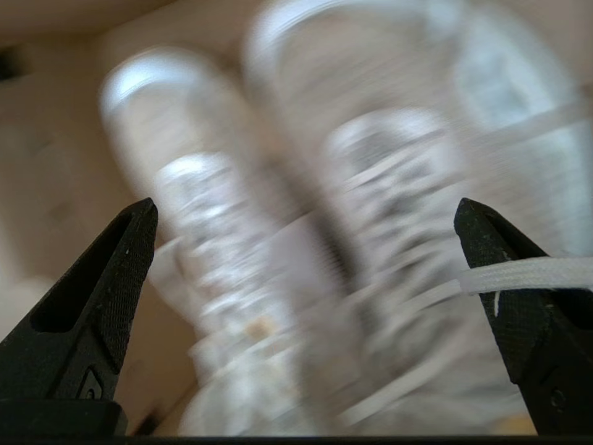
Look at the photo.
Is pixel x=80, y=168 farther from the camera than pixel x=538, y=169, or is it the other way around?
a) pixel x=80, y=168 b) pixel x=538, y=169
a) pixel x=80, y=168
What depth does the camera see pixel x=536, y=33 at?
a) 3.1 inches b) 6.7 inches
b) 6.7 inches
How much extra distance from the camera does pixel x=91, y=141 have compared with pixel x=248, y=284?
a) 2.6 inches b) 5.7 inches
a) 2.6 inches
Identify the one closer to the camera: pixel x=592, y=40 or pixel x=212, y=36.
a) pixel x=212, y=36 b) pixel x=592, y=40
b) pixel x=592, y=40
